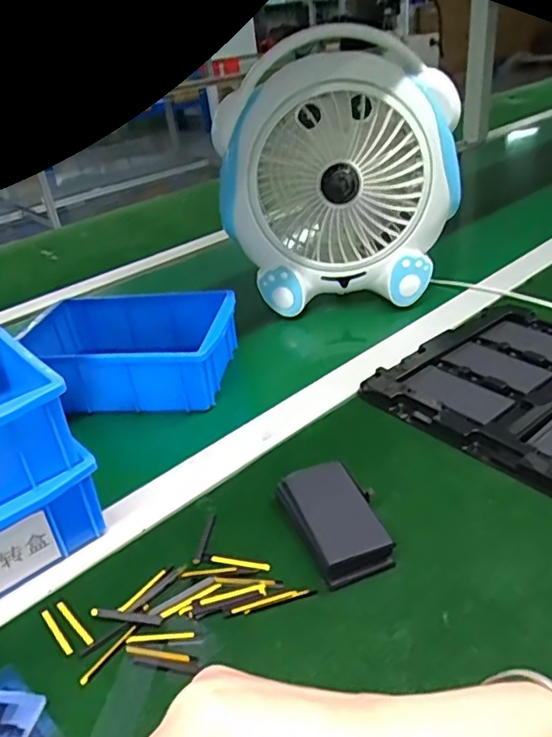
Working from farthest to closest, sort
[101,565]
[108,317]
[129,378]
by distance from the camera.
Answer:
[108,317]
[129,378]
[101,565]

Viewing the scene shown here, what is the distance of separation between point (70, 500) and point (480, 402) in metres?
0.351

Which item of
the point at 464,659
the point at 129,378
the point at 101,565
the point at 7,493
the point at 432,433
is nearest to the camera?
the point at 464,659

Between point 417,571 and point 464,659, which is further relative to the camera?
point 417,571

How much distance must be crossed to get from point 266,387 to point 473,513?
36.2 cm

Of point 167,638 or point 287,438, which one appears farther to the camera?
point 287,438

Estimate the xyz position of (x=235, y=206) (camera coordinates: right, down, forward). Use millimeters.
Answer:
(-45, -180, 652)

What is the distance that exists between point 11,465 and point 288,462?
0.204 m

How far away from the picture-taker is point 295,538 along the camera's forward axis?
0.389 meters

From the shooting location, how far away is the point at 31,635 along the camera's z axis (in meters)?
0.349

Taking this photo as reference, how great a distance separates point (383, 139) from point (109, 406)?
1.279 feet

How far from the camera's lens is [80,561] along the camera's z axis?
0.390m

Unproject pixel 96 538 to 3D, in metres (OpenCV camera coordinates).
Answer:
(-0.123, 0.117, 0.401)

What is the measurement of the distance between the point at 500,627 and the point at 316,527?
0.389 feet

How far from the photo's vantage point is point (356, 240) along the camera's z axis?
0.668 meters

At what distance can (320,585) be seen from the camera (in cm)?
35.5

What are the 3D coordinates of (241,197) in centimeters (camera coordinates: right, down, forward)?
(-3.8, -18.9, 64.4)

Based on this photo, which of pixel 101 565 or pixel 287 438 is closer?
pixel 101 565

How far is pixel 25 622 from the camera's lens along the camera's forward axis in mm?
358

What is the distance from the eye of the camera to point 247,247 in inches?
26.50

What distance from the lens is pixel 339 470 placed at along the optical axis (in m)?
0.416

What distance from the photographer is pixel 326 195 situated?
0.630 m

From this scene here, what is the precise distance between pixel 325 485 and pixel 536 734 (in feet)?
0.724
